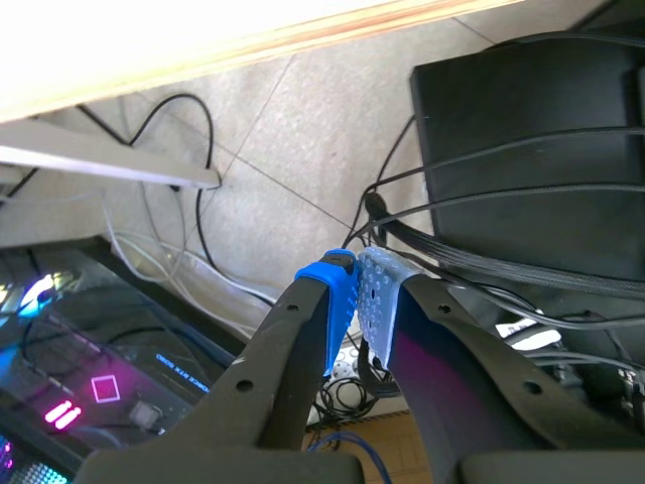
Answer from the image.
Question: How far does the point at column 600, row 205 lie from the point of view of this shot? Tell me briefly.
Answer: Roughly 310 mm.

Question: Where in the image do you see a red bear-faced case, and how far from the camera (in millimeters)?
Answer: I can't spot any red bear-faced case.

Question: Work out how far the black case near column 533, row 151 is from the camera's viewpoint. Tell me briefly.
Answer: It's roughly 308 mm from the lens.

